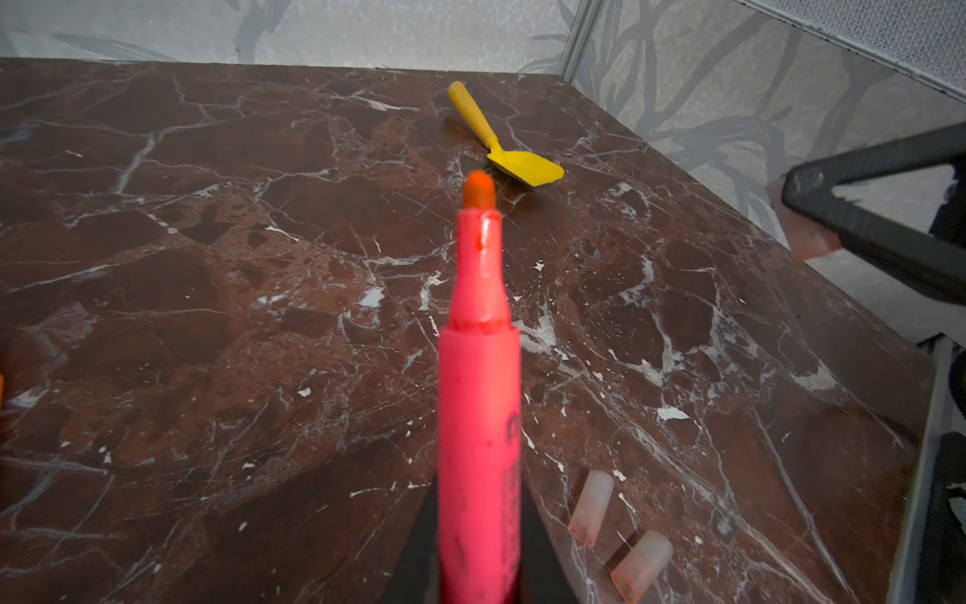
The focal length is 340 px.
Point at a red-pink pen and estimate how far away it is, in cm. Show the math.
Location: (478, 398)
Edge pixels: (438, 387), (520, 387)
Size in pixels = 520 - 438 = 82 px
Physical size ≈ 1.4 cm
Depth = focal length · physical size / size in pixels = 340 · 1.4 / 82 = 5.8 cm
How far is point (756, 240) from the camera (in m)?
0.476
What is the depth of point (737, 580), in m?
0.200
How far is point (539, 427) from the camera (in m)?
0.226
